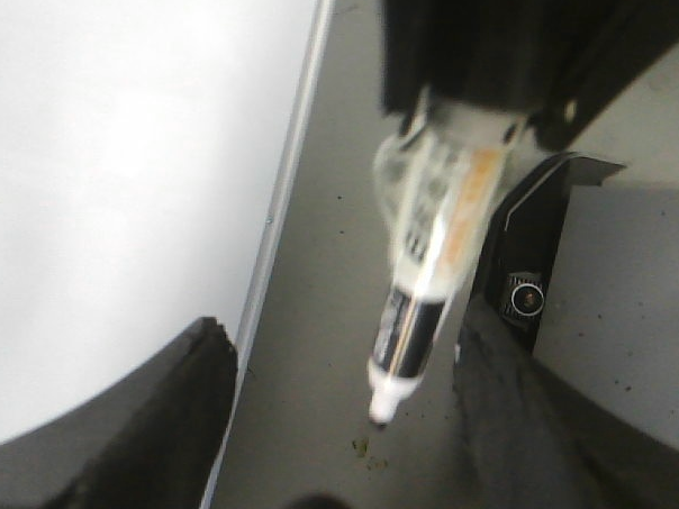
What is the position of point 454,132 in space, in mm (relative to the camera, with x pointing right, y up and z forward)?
(20, 21, 93)

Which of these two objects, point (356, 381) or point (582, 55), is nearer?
point (582, 55)

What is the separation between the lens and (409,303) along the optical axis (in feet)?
0.42

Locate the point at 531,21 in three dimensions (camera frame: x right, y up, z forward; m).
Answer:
(0.027, 0.033, 0.076)

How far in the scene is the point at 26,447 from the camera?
0.07 meters

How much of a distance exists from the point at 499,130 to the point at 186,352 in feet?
0.23

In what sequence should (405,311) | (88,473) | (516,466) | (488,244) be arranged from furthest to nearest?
(488,244) > (405,311) > (516,466) > (88,473)

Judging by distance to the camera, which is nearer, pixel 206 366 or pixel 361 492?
pixel 206 366

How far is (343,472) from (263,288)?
2.477 ft

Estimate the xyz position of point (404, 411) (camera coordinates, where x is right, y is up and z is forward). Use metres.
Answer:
(0.122, -0.296, 1.052)

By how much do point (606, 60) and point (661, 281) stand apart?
0.62 m

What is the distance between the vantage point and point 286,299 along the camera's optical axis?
1.08 m

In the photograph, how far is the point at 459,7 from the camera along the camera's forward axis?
7.7 centimetres

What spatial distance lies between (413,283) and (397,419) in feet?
3.22

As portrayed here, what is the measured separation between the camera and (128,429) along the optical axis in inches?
3.08

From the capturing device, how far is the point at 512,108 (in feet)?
0.28

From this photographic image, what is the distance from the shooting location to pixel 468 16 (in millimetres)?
78

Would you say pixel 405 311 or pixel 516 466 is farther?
pixel 405 311

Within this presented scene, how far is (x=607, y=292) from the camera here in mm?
699

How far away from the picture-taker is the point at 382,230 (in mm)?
1061

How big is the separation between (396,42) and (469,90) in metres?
0.01

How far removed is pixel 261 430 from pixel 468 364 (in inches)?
40.20

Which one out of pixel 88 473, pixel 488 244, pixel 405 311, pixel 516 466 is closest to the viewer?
pixel 88 473
